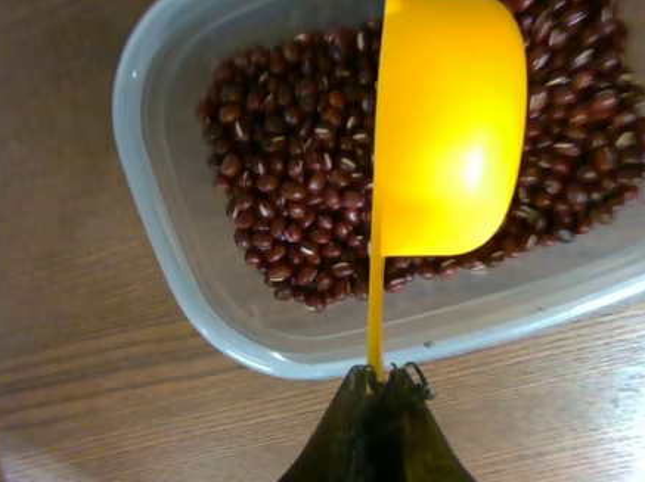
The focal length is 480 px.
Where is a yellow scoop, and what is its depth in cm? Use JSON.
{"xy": [452, 64], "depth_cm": 10.3}
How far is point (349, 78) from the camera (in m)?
0.155
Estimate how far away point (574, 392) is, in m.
0.206
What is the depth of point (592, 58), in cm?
14.4
